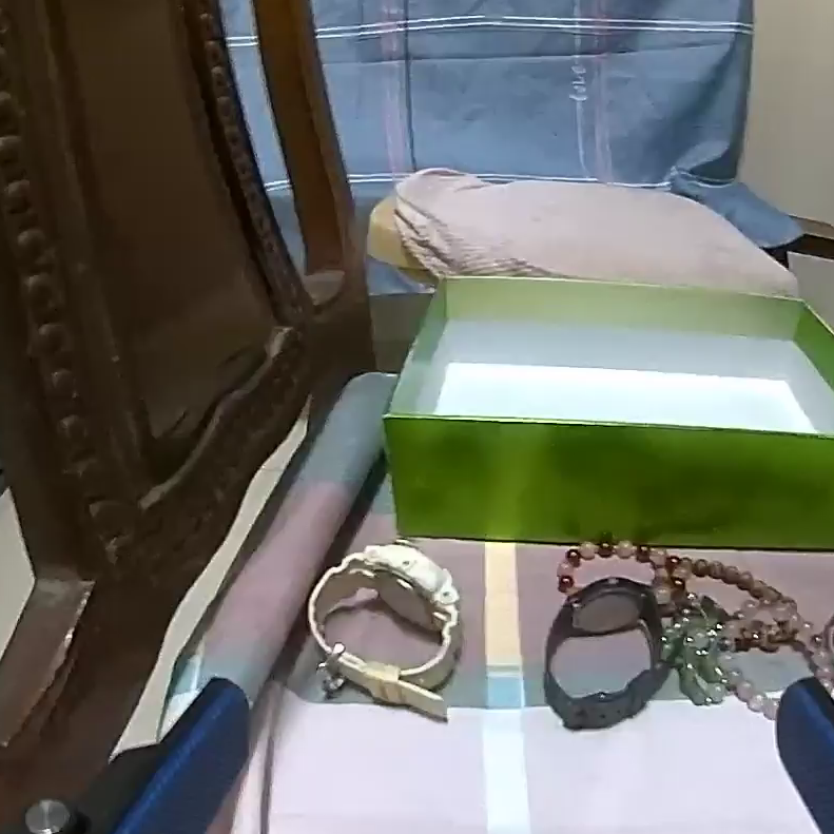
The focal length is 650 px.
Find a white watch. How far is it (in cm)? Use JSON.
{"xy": [407, 582], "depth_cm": 26.5}
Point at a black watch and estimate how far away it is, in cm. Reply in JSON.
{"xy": [613, 606], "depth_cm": 27.5}
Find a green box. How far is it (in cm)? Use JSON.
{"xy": [682, 453], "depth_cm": 29.4}
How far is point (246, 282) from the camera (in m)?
0.266
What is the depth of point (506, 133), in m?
0.958
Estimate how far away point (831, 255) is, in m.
0.919
